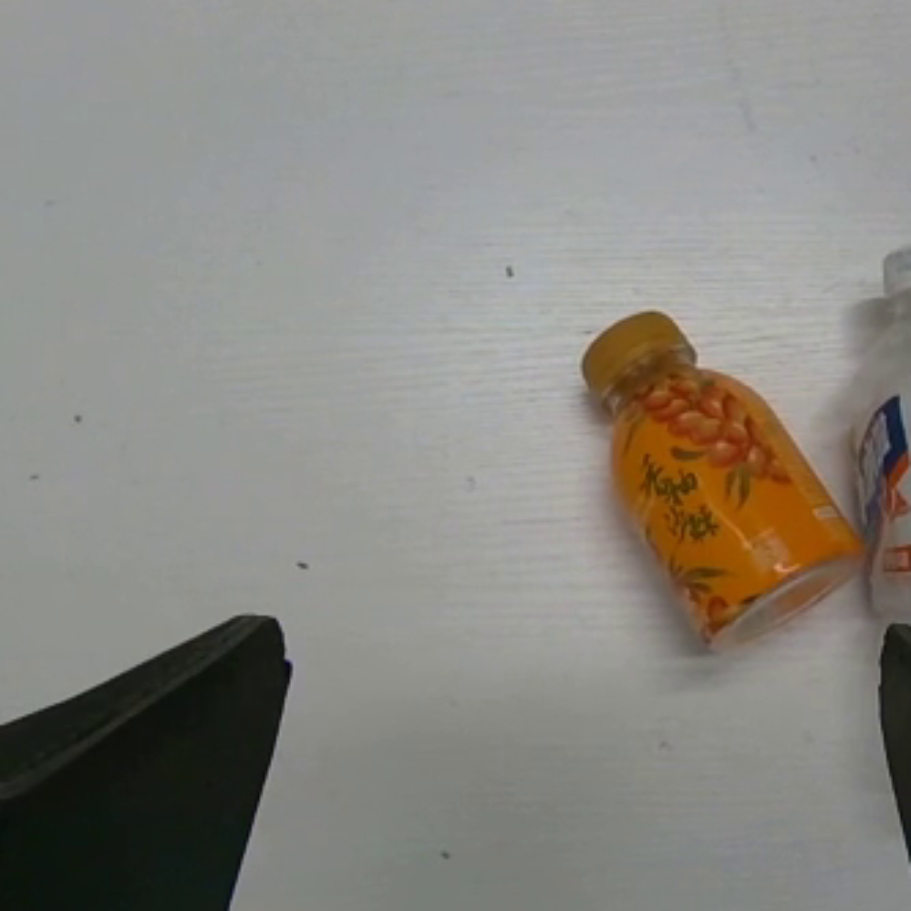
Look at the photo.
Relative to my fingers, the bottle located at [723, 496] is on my right.
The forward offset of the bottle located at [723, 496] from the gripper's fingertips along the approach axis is 145 mm.
